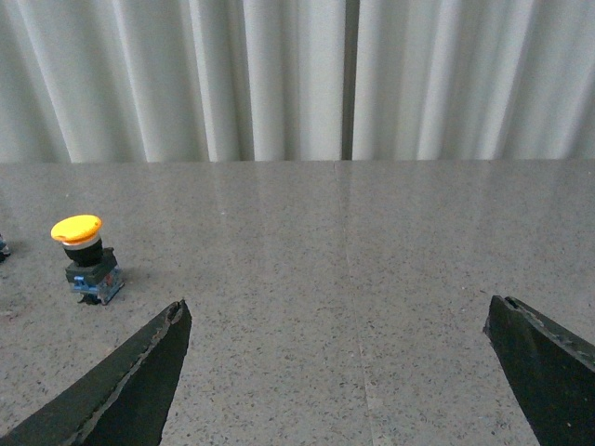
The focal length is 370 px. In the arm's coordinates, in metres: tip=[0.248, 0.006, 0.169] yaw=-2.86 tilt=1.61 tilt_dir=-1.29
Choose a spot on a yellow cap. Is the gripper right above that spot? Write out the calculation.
Yellow cap: pixel (77, 229)
Going straight down, the gripper lands: below the image
Error right in the image ≈ -0.195 m
Error up in the image ≈ 0.194 m
Image right, in the arm's axes = (cos(yaw), sin(yaw)) = (cos(-2.86), sin(-2.86)) = (-0.961, -0.278)
Image up, in the arm's axes = (-sin(yaw), cos(yaw)) = (0.278, -0.961)
Move = error right × image right + error up × image up = -0.195 × (-0.961, -0.278) + 0.194 × (0.278, -0.961) = (0.241, -0.132) m
New position = tip + move = (0.248, 0.006) + (0.241, -0.132) = (0.489, -0.126) m
Distance to move = √(0.241² + (-0.132)²) = 0.275 m
Lined up (within 0.02 m)? 0.275 ≥ 0.02, so no
